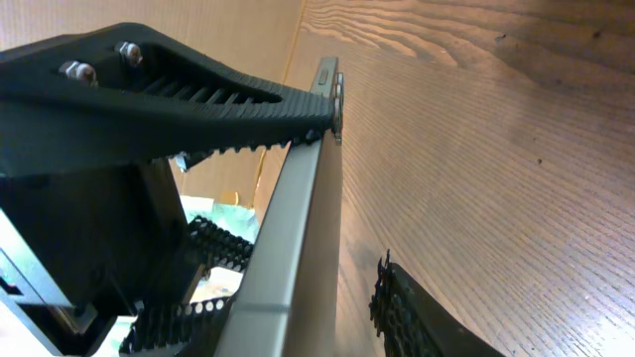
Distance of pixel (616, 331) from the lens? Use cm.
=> approximately 14.9cm
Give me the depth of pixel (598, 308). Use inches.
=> approximately 6.1in
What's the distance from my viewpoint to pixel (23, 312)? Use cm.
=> approximately 9.6cm
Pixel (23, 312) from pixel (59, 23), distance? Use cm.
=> approximately 66.4cm
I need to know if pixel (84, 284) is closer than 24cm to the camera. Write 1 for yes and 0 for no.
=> 1
